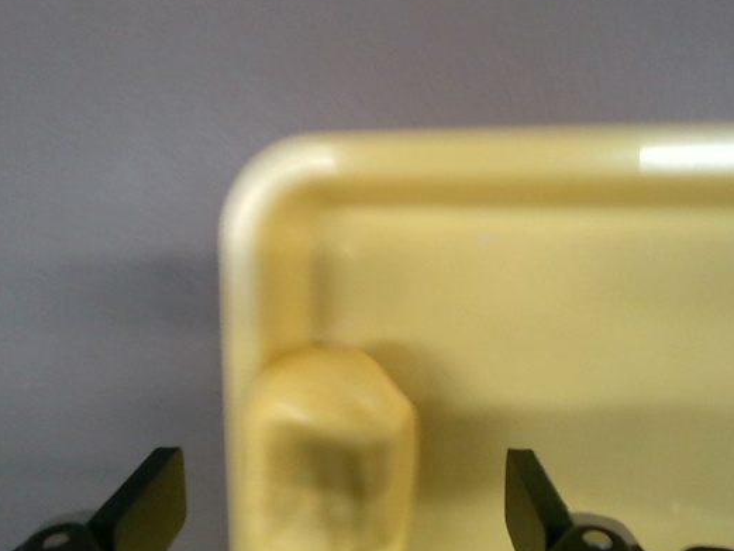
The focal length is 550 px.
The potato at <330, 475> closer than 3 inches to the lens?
No.
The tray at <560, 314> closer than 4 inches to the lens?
No.
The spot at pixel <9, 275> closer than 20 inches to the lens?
Yes.
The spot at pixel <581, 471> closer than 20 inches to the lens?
Yes.
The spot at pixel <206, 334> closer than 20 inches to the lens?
Yes.
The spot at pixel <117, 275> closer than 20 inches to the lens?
Yes.
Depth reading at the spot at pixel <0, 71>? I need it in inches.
10
